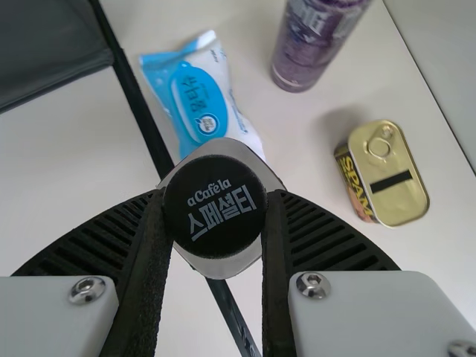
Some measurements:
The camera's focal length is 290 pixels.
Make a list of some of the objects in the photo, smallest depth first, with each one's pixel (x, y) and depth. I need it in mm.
- purple bottle: [312, 33], 218 mm
- blue wet wipes pack: [192, 84], 272 mm
- spam can: [384, 184], 280 mm

